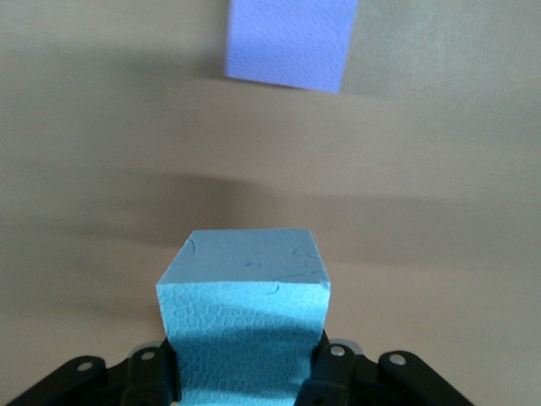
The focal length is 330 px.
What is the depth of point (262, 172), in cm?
24.9
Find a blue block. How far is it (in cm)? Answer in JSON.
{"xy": [243, 326], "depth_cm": 11.5}
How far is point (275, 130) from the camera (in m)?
0.235
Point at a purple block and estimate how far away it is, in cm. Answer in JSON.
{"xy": [290, 41], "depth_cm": 15.6}
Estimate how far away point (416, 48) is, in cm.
20.9
